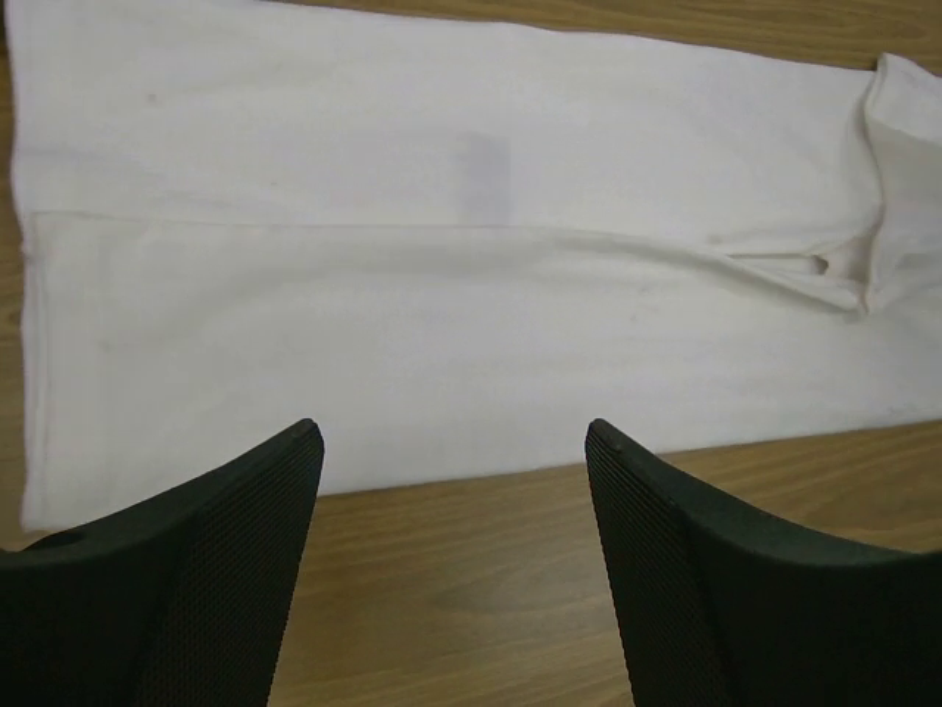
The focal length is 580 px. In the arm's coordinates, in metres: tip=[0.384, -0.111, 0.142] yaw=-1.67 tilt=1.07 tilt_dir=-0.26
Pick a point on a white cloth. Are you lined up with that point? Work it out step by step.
White cloth: pixel (452, 242)
Going straight down, the gripper lands at: (390, 447)
Gap right in the image ~ 0.028 m
Gap up in the image ~ 0.099 m
Image right, in the arm's axes = (cos(yaw), sin(yaw)) = (cos(-1.67), sin(-1.67)) = (-0.099, -0.995)
Image up, in the arm's axes = (-sin(yaw), cos(yaw)) = (0.995, -0.099)
Move = gap right * image right + gap up * image up = 0.028 * (-0.099, -0.995) + 0.099 * (0.995, -0.099) = (0.096, -0.038) m
Goal = tip + move = (0.384, -0.111) + (0.096, -0.038) = (0.480, -0.149) m
Distance to move = sqrt(0.096**2 + (-0.038)**2) = 0.103 m
Lined up (within 0.02 m)? 0.103 >= 0.02, so no
